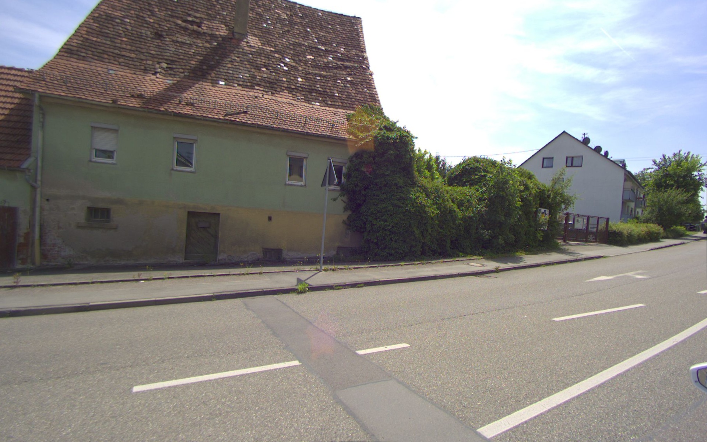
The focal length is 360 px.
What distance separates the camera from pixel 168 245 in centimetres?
1237

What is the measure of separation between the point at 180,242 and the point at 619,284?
13.5 m

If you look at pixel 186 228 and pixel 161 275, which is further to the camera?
pixel 186 228

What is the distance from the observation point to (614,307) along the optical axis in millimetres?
6962

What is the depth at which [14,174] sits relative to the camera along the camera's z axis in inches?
419

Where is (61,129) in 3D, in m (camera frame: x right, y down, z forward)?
(-9.18, -2.83, 11.30)

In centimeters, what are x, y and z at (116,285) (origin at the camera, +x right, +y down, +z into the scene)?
(-489, 121, 740)

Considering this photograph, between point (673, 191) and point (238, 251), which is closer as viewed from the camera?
point (238, 251)

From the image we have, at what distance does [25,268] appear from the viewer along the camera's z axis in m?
10.7

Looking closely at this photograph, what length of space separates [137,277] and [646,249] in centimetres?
2550

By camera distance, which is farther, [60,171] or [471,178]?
[471,178]

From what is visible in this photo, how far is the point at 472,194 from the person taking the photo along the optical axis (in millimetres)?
16380

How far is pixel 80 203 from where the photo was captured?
37.6 feet

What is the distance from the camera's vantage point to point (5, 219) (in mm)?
10661

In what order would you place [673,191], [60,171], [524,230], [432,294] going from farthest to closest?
[673,191] > [524,230] > [60,171] > [432,294]

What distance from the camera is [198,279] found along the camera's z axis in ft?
26.7

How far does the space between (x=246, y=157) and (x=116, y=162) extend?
4.08m

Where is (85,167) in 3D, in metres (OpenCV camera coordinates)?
(-8.61, -1.72, 11.55)

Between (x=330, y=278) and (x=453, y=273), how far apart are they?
401 cm

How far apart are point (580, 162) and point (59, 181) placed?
4968 centimetres

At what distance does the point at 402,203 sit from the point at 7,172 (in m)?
12.3

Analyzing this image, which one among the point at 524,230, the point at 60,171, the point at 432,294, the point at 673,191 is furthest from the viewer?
the point at 673,191

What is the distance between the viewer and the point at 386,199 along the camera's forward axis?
13.5 metres
